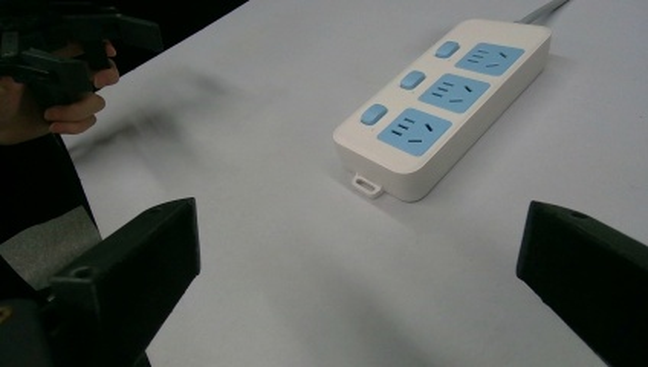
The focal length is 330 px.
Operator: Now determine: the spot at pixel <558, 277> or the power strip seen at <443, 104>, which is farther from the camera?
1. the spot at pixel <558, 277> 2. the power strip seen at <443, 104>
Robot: 2
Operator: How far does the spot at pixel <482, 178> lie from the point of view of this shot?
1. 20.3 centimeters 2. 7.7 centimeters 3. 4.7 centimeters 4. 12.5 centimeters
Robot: 1
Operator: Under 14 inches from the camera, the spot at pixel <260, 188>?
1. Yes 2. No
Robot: 1
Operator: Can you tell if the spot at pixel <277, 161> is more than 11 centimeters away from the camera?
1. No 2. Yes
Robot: 2
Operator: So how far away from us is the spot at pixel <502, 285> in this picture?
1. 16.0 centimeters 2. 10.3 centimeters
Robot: 1
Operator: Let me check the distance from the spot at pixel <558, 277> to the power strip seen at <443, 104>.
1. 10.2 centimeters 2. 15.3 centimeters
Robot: 2
